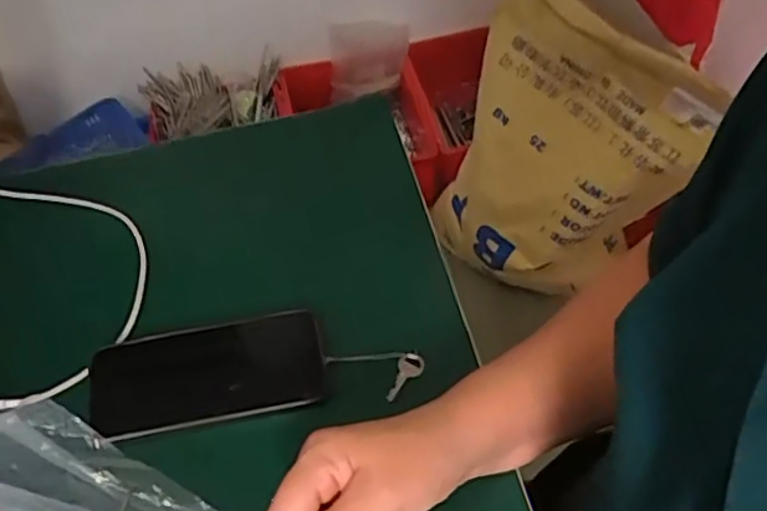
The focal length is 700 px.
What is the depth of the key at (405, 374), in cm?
47.2
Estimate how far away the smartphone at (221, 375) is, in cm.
47.7
